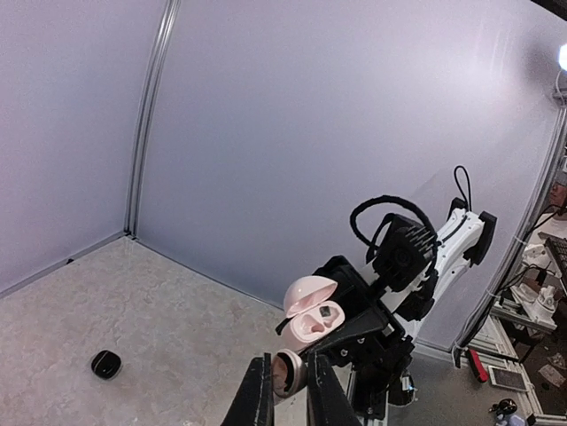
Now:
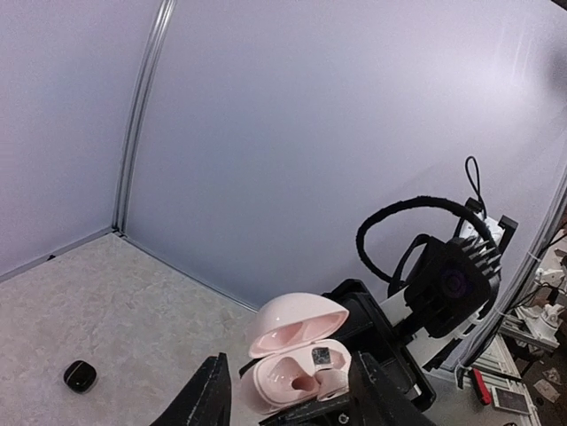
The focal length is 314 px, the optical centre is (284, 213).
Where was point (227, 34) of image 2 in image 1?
[224, 47]
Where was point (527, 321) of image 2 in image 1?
[524, 305]
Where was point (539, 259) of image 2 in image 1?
[525, 242]
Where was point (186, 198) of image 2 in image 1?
[194, 200]
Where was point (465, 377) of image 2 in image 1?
[462, 357]
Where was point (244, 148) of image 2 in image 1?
[245, 152]
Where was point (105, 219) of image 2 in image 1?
[118, 223]
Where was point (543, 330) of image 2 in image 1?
[540, 313]
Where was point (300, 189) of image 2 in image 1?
[299, 187]
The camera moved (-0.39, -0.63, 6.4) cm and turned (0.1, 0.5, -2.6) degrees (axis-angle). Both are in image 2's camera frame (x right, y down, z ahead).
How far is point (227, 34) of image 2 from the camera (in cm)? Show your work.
Match in image 1: (224, 47)
Lens distortion: too large to triangulate
Estimated depth ≈ 62.6 cm
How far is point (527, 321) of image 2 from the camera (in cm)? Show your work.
Match in image 1: (524, 305)
Lens distortion: too large to triangulate
Estimated depth ≈ 98.0 cm
